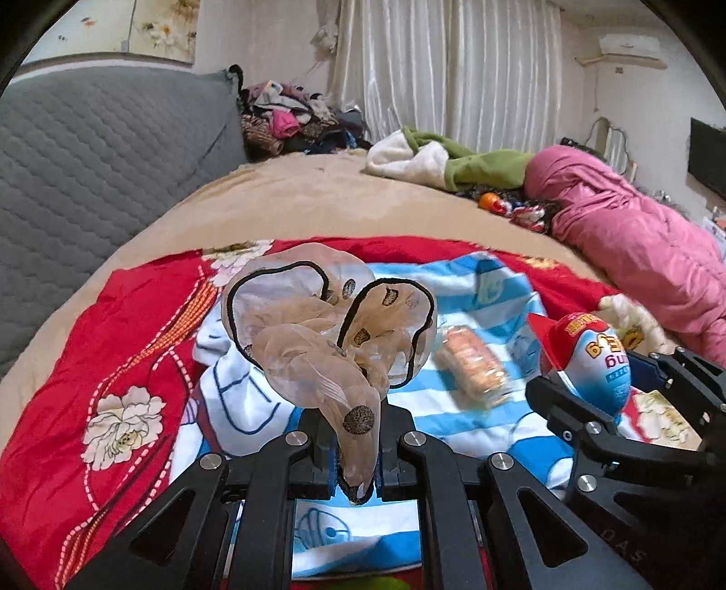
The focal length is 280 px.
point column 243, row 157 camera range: 125 cm
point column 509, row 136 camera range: 199 cm
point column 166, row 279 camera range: 34 cm
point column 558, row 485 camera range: 14 cm
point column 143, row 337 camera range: 24 cm
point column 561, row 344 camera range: 11 cm
